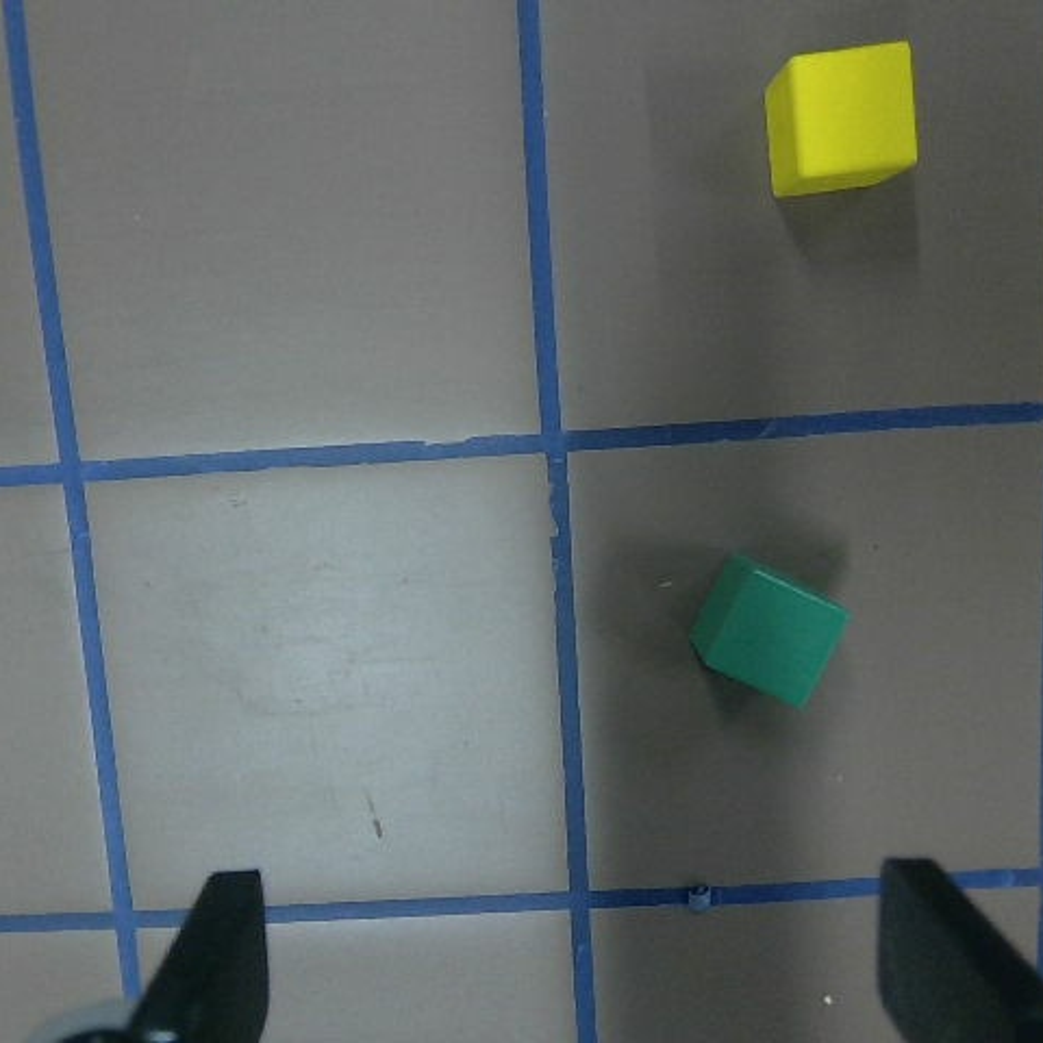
The true width of the green block at pixel (768, 631) is 6.2 centimetres.
The range from the camera to the green block at pixel (768, 631) is 47.0 centimetres.
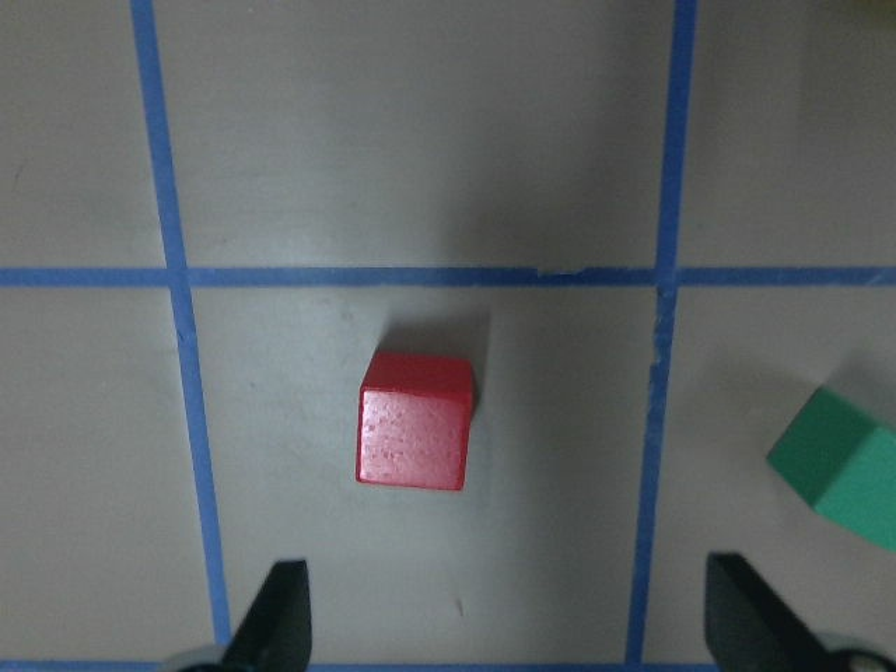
The true width of the red block at pixel (415, 412) is 5.2 centimetres.
The range from the camera to the red block at pixel (415, 412) is 30.1 centimetres.
